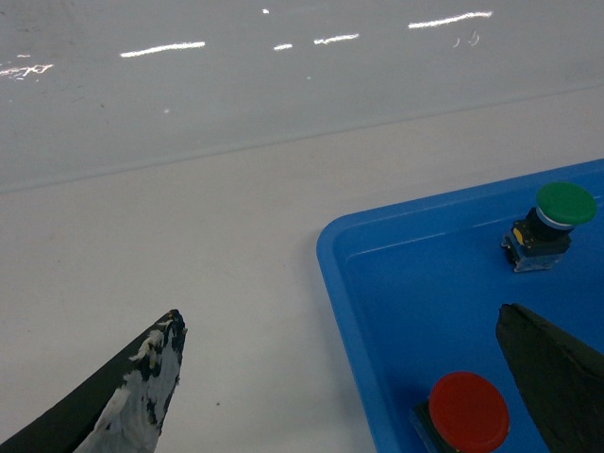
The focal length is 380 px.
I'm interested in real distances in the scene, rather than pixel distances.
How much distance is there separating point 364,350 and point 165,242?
0.215 meters

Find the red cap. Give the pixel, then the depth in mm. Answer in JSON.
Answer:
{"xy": [469, 411], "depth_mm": 187}

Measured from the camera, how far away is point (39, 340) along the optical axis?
12.03 inches

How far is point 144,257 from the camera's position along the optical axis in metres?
0.350

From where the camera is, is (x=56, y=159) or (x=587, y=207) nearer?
(x=587, y=207)

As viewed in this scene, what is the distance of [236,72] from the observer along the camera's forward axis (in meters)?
0.410

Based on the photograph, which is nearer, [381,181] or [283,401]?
[283,401]

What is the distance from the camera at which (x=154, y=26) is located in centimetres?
37.3

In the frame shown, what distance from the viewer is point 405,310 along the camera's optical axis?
0.993 ft

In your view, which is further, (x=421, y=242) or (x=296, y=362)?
(x=421, y=242)

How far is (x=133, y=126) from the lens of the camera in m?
0.420

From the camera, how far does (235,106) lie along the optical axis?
0.430 m

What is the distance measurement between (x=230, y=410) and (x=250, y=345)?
0.047m

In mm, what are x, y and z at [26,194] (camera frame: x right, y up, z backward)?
(-306, 47, -409)

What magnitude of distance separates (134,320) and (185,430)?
101mm

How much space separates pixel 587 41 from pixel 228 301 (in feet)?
1.733

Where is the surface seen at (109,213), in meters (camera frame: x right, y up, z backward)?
(-0.204, 0.025, -0.386)

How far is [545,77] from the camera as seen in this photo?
485 millimetres
